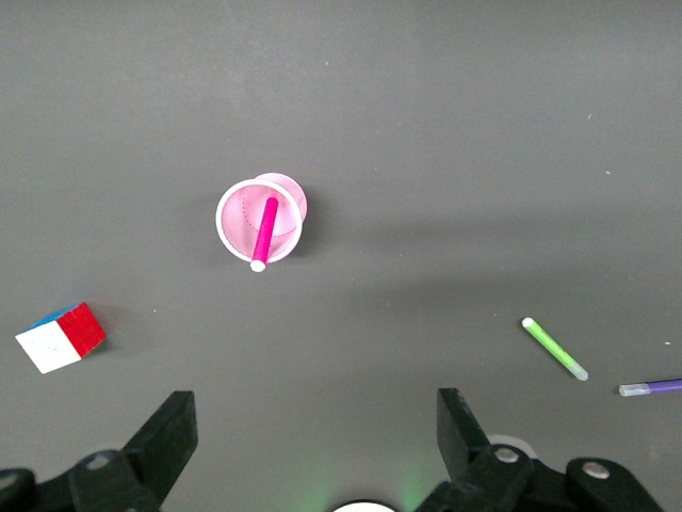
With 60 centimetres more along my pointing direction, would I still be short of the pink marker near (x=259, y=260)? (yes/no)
No
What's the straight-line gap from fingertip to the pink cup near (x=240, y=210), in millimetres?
383 millimetres
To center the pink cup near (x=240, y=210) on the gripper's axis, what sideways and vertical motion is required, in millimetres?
Left by 118 millimetres; up by 93 millimetres
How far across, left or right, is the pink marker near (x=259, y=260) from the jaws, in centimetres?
Left by 7.7 centimetres
